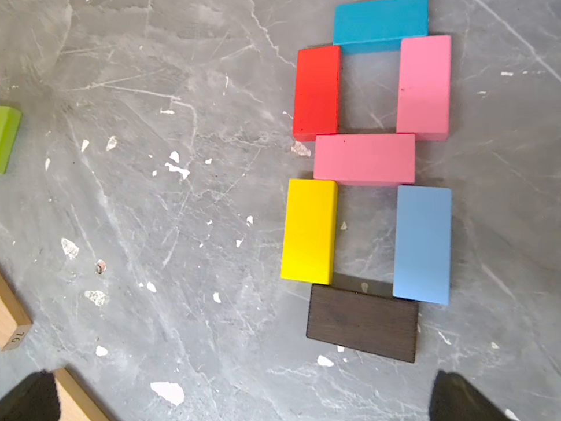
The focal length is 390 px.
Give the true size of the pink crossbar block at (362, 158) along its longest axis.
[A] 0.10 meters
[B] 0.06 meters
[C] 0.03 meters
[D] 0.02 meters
B
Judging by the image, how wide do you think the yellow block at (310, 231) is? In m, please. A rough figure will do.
0.03 meters
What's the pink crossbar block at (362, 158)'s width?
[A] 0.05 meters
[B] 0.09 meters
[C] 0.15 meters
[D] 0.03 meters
D
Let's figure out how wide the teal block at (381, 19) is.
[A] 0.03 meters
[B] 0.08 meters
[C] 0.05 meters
A
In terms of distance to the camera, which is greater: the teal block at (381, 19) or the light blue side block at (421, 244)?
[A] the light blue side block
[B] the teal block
B
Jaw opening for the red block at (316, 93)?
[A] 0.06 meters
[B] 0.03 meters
B
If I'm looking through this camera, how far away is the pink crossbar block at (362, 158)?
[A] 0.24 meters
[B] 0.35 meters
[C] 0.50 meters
A
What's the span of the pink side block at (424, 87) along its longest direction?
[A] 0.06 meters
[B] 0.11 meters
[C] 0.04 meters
A
